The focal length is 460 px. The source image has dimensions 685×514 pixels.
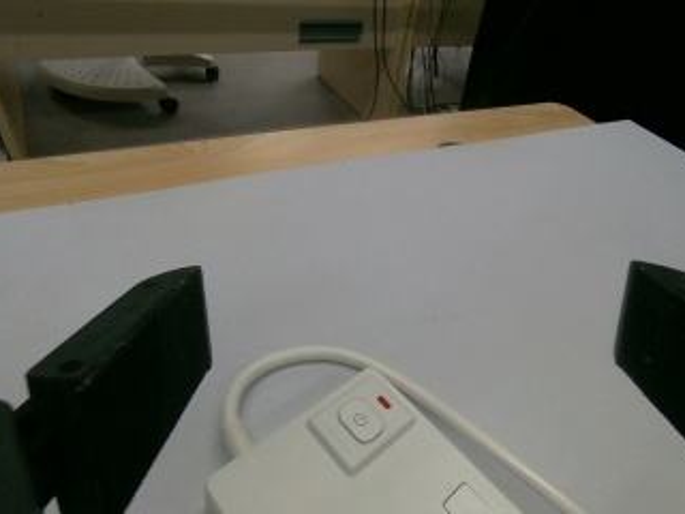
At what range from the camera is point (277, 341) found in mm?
243

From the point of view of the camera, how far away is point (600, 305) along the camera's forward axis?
29.5cm

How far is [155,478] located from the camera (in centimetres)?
18.5

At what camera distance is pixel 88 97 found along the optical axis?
5.143 ft

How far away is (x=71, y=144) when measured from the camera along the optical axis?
144.7 cm

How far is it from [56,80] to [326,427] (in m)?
1.808

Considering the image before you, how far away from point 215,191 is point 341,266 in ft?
0.369

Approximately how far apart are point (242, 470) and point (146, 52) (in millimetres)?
1316

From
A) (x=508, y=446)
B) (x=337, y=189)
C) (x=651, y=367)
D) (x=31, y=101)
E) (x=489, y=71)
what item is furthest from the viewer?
(x=31, y=101)

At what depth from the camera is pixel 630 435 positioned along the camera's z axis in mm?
225

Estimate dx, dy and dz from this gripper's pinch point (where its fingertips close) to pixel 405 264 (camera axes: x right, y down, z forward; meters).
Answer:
(0.026, -0.002, 0.189)

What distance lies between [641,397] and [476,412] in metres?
0.098

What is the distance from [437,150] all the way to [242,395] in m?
0.297

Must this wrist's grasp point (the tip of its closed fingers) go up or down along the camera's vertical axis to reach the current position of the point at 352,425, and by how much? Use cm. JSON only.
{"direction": "down", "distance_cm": 6.0}

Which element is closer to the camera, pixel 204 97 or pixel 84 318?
pixel 84 318

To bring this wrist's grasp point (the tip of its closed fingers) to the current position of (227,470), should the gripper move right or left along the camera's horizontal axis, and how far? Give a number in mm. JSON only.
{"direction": "left", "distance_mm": 57}

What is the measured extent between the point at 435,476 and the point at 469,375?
76 millimetres

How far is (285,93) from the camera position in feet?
6.339

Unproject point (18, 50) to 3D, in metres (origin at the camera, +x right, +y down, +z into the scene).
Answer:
(-0.756, -0.483, 1.106)

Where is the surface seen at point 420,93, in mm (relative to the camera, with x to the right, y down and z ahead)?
(330, -688, 1931)

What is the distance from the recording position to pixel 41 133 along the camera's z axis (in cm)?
147.2

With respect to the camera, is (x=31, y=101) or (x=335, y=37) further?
(x=31, y=101)

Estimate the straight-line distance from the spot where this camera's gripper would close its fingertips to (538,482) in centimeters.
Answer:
14.3

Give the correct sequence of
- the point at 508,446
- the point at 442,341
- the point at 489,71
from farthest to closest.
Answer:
the point at 489,71 > the point at 442,341 > the point at 508,446

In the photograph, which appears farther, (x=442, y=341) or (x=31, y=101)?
(x=31, y=101)

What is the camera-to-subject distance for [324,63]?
6.676ft

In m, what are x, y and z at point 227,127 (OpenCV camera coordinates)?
(-0.401, -0.456, 1.647)
